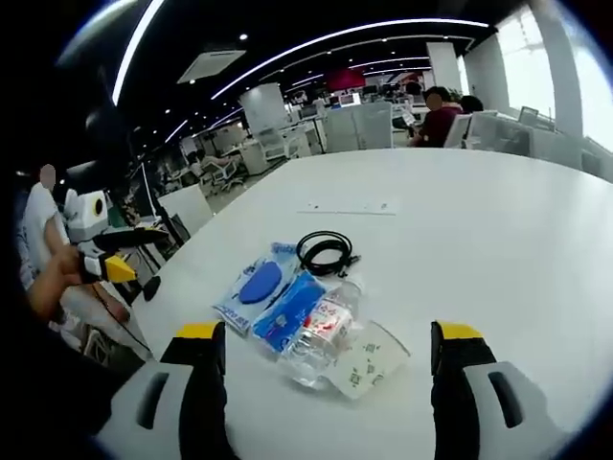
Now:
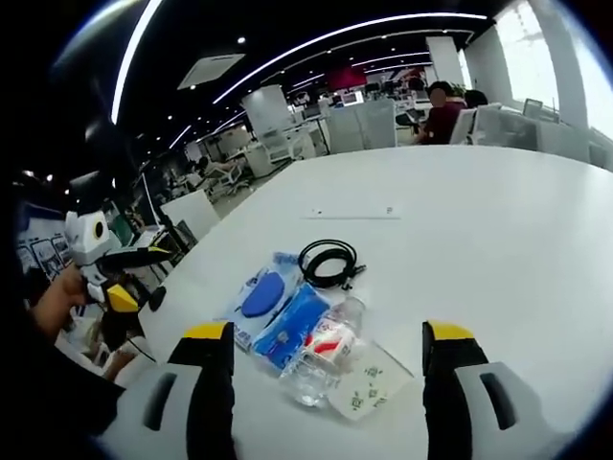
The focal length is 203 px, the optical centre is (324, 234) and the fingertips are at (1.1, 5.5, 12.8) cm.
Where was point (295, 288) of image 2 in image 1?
[292, 276]
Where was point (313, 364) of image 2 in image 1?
[312, 344]
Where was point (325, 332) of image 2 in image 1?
[323, 313]
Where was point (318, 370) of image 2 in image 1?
[316, 349]
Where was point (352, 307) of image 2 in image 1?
[349, 292]
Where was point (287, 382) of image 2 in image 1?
[286, 364]
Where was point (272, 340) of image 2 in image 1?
[270, 323]
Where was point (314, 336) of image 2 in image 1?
[313, 317]
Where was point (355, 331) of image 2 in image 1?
[352, 313]
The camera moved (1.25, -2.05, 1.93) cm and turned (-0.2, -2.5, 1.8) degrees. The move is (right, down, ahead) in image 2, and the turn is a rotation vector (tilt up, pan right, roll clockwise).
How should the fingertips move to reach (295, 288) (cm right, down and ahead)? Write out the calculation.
Match in image 1: (292, 276)
Lens distortion: too large to triangulate
Estimated depth: about 36.9 cm
Right of the camera: about -5.5 cm
Down from the camera: about 10.2 cm
Offset = (right, down, depth) - fingertips = (-5.5, 10.2, 36.9) - (1.1, 5.5, 12.8) = (-6.6, 4.7, 24.1) cm
Between the fingers? no
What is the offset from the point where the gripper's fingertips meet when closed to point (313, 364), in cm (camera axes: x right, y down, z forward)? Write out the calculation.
Match in image 1: (312, 344)
Lens distortion: too large to triangulate
Estimated depth: about 21.2 cm
Right of the camera: about -1.3 cm
Down from the camera: about 15.9 cm
Offset = (right, down, depth) - fingertips = (-1.3, 15.9, 21.2) - (1.1, 5.5, 12.8) = (-2.4, 10.4, 8.4) cm
Between the fingers? no
